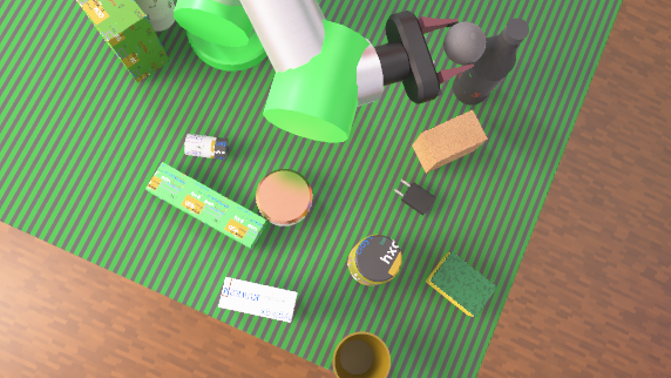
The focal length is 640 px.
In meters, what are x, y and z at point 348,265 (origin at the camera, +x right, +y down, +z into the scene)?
(0.020, 0.116, 0.972)

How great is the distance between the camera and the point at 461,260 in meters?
0.966

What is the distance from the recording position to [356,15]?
106.7 cm

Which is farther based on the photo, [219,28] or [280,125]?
[219,28]

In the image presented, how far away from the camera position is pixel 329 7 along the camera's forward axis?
106.6 cm

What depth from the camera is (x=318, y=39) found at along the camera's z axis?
0.757m

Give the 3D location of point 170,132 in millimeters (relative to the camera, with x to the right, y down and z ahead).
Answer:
(-257, -89, 1013)

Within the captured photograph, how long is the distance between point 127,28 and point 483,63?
0.491 meters

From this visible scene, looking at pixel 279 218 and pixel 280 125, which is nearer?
pixel 280 125

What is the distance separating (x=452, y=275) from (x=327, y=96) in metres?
0.365

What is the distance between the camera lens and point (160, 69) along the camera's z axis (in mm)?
1030

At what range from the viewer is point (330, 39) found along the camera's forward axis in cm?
76.2

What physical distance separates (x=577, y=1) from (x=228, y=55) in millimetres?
601

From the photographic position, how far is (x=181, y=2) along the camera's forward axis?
0.876 m

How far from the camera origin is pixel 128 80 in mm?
1024

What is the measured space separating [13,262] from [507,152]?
144.1cm

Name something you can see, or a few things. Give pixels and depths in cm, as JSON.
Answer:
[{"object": "box", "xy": [207, 206], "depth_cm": 96.0}, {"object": "cup", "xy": [361, 362], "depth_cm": 96.5}, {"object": "bottle", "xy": [490, 63], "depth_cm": 90.0}]

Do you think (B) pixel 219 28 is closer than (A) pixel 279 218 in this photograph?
Yes
